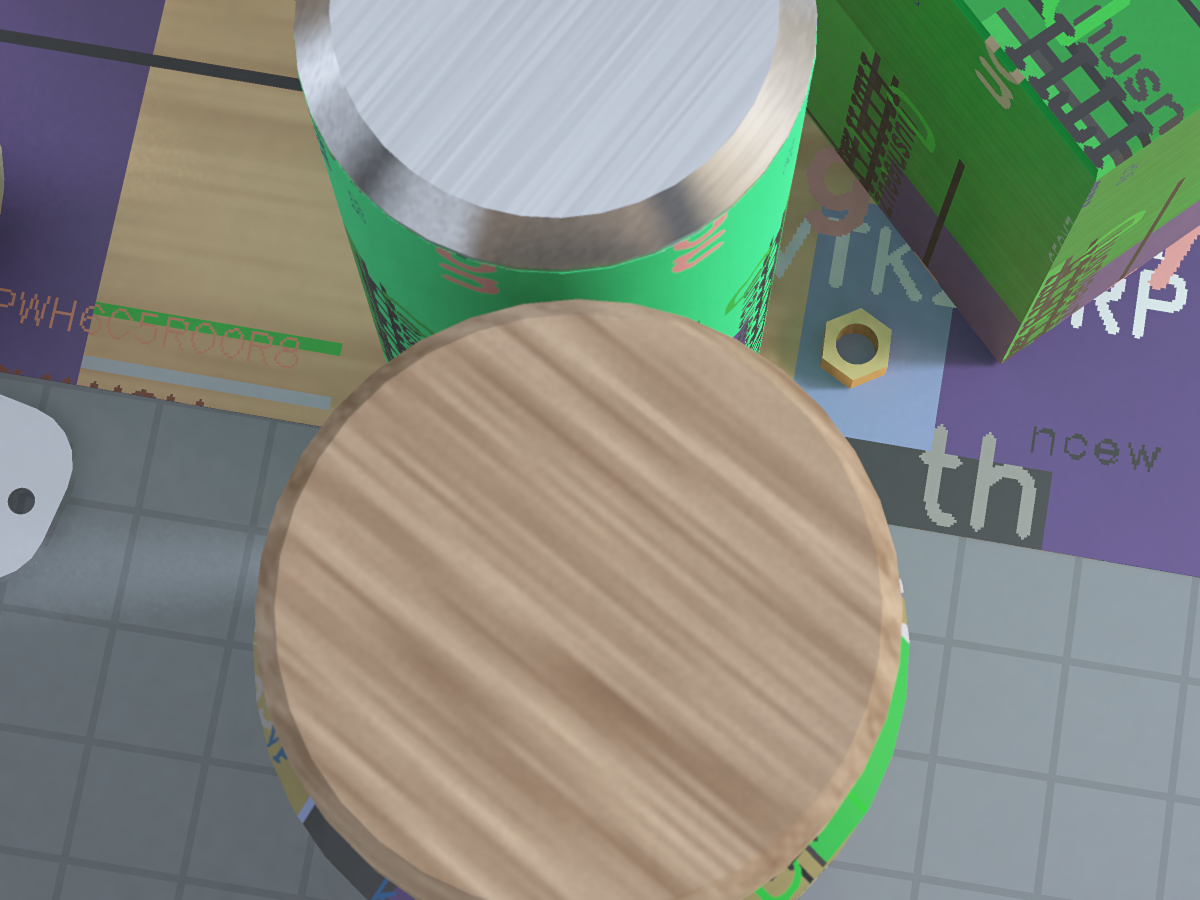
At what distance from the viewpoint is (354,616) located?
0.779 feet

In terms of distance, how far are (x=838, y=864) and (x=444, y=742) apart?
156 mm

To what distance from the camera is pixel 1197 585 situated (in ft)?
1.277

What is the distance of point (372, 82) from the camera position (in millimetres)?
265

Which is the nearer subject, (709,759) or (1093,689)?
(709,759)

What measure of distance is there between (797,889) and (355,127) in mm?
86

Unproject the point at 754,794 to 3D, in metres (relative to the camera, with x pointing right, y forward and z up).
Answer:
(0.013, 0.233, -0.030)

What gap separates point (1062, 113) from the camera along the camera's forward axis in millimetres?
319

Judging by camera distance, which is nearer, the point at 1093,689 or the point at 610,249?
the point at 610,249

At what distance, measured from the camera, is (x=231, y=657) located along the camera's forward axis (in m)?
0.387

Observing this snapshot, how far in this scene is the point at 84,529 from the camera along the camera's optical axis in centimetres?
39.2

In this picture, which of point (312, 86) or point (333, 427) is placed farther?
point (312, 86)

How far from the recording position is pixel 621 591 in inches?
9.36

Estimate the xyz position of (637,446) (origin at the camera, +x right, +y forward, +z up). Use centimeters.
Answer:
(0.3, 24.1, 0.0)

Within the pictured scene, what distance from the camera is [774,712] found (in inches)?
9.25

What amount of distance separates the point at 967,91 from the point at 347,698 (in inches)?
5.51

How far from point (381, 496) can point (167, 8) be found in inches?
7.54
